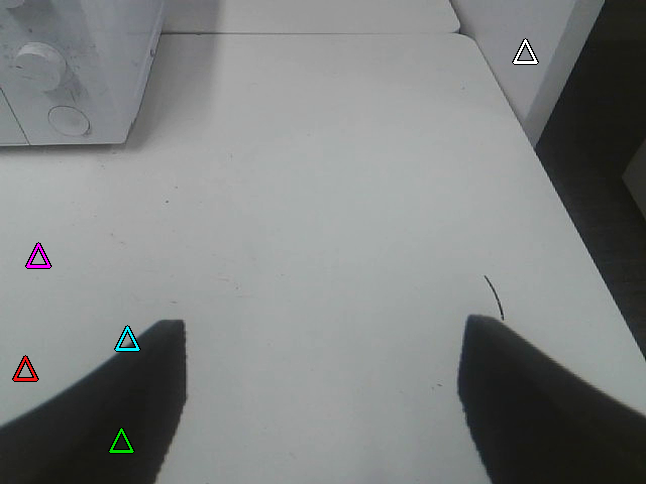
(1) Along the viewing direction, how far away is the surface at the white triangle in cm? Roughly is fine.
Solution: 57 centimetres
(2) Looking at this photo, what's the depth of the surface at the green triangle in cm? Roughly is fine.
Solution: 8 centimetres
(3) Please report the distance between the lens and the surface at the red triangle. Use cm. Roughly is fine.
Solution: 37 centimetres
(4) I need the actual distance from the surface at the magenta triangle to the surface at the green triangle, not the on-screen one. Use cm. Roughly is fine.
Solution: 41 centimetres
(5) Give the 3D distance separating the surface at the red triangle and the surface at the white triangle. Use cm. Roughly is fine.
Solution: 57 centimetres
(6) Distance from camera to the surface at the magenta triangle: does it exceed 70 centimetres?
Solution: no
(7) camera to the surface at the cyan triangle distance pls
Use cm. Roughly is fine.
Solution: 38 centimetres
